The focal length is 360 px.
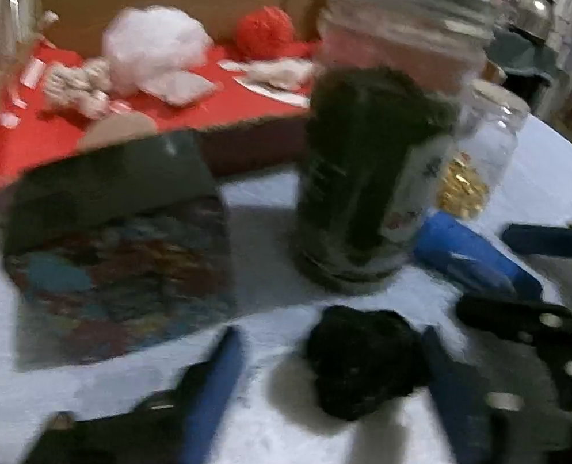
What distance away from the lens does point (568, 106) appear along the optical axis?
73.03 inches

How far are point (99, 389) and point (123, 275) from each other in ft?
0.17

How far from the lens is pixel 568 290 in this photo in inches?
6.23

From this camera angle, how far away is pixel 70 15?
0.27m

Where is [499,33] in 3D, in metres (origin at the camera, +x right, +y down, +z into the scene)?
(0.742, -0.738, 0.956)

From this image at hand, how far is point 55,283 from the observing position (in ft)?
0.28

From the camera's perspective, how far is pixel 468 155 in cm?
17.2

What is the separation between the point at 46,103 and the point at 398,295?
0.825ft

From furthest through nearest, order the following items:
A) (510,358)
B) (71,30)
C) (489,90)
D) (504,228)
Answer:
(71,30)
(504,228)
(489,90)
(510,358)

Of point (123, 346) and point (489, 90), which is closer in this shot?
point (123, 346)

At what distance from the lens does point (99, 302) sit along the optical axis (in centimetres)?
9.8

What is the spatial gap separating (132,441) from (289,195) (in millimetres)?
148

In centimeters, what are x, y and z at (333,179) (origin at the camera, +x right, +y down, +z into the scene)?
(1.6, -1.8, 12.0)

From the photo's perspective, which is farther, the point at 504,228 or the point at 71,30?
the point at 71,30

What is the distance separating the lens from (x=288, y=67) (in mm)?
283

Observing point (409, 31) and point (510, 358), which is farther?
point (510, 358)

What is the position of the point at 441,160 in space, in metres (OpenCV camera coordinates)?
(0.051, -0.024, 0.107)

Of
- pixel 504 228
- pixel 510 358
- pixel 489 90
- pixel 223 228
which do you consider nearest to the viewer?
pixel 223 228

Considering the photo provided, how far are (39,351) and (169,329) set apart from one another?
0.06m

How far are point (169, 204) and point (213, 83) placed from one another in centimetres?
21.0

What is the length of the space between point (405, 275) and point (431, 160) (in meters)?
0.07

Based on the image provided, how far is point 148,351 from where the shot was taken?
124 millimetres

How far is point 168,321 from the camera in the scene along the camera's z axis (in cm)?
11.9
